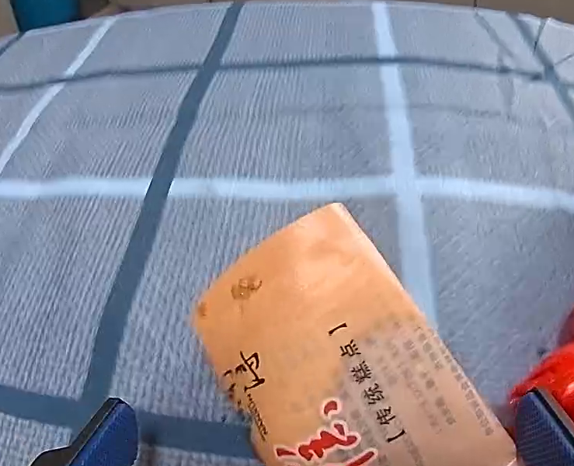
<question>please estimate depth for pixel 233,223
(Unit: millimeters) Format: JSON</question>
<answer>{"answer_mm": 187}</answer>
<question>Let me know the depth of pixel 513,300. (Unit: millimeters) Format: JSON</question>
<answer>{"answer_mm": 150}</answer>
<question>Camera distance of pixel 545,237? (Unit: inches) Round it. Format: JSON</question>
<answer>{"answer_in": 7}</answer>
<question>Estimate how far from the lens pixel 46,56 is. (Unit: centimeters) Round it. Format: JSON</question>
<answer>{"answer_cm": 32}</answer>
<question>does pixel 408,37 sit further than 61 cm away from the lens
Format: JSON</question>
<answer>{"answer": false}</answer>
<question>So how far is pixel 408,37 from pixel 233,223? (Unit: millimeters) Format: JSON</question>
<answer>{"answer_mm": 184}</answer>
